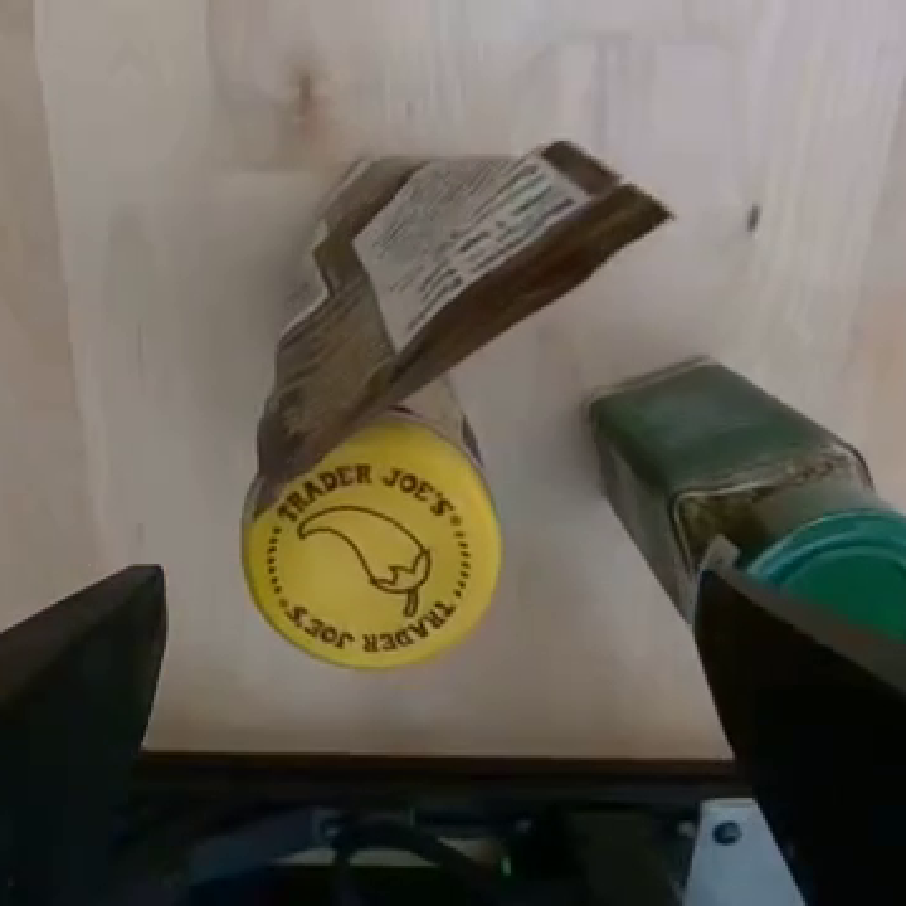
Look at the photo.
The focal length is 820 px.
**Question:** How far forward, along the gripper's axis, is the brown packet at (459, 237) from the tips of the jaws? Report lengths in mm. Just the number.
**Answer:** 60

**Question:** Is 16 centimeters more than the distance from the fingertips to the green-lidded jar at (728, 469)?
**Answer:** Yes

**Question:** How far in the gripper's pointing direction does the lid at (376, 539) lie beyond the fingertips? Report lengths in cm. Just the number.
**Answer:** 3.4

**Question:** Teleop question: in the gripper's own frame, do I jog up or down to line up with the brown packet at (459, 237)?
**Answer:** up

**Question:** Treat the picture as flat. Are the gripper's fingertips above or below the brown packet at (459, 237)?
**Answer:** Below

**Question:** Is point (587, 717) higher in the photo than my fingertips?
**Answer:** No

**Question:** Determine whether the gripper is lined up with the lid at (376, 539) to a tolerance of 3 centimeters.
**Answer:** Yes

